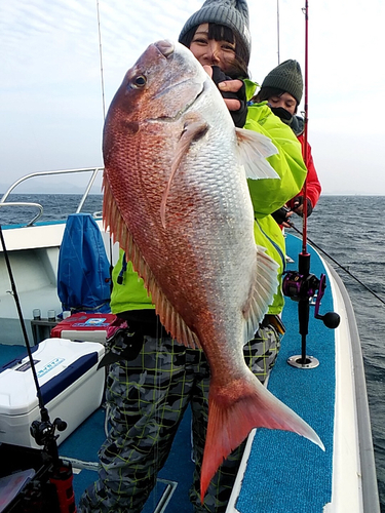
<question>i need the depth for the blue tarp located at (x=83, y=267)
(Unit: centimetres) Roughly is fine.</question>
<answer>Approx. 349 cm</answer>
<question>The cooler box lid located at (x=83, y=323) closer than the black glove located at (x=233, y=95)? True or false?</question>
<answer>False</answer>
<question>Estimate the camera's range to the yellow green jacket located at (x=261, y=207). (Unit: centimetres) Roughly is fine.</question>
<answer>Approx. 165 cm</answer>
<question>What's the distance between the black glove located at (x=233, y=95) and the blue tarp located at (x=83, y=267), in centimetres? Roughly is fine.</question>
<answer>Approx. 212 cm</answer>
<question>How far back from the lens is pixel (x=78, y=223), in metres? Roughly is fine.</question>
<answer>Approx. 3.53 m</answer>
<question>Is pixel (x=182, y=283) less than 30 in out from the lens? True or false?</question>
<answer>False</answer>
